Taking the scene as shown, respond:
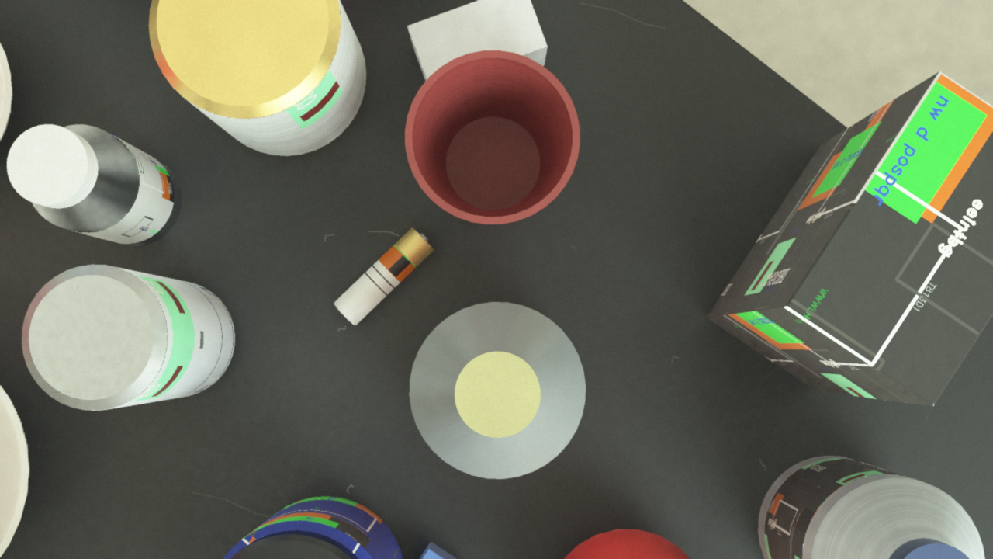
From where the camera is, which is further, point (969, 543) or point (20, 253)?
point (20, 253)

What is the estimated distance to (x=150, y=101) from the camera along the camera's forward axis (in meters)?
0.621

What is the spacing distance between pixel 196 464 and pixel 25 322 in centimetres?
14.9

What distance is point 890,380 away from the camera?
0.452 meters

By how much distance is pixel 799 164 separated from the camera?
620mm

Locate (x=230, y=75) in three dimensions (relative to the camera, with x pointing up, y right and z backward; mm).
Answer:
(78, -101, -511)

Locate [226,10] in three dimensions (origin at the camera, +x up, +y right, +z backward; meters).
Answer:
(0.103, -0.103, -0.512)

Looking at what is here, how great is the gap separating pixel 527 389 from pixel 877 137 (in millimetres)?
158

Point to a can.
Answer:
(264,67)

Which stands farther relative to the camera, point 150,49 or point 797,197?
point 150,49

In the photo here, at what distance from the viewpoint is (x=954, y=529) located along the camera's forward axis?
0.495 metres

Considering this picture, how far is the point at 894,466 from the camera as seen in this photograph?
61.3 cm

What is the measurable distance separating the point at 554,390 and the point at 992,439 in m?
0.241

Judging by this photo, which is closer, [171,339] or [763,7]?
[171,339]

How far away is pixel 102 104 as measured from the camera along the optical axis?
62.1 cm

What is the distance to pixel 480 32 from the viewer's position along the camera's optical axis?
58.2 centimetres

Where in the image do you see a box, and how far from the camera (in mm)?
(878,253), 450 mm

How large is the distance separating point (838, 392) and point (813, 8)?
3.064ft

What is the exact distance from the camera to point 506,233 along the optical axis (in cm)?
61.8
